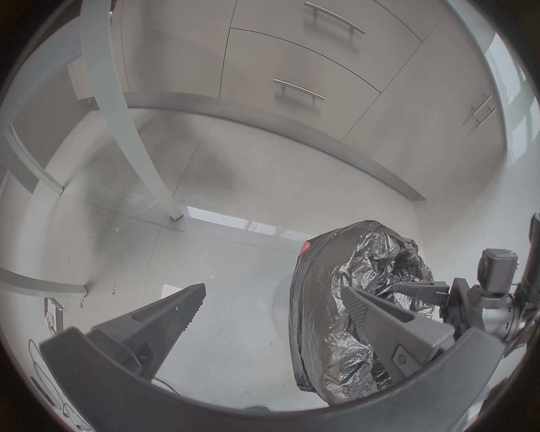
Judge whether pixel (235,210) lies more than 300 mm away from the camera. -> yes
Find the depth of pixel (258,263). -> 341 mm
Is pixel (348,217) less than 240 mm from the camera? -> no
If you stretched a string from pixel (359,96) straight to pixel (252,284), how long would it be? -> 606 mm
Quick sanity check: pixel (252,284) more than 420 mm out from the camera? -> no
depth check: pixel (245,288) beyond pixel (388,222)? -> no
